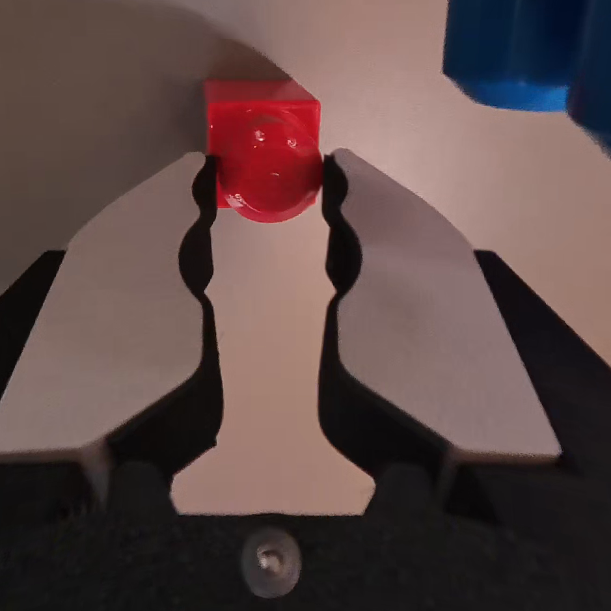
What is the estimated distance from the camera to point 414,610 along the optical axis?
0.05m

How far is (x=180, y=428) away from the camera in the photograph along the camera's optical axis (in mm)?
75

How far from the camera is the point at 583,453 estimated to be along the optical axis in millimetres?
70

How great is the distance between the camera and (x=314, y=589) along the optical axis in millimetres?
55

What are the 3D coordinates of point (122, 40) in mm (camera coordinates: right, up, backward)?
(-58, 84, -148)

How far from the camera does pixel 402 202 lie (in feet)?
0.35

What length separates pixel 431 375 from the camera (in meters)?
0.08

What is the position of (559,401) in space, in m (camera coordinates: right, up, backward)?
(0.033, -0.011, -0.075)

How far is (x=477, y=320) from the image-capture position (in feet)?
0.28

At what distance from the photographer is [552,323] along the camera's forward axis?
0.278 ft

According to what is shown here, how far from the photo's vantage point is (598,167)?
0.21m
